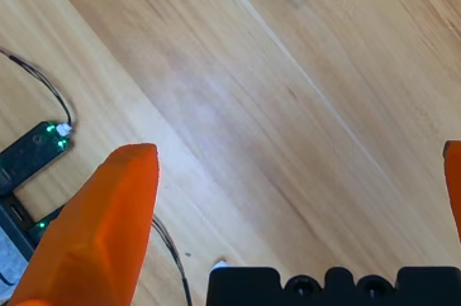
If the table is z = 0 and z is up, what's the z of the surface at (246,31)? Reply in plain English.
It's 0.0 centimetres up.

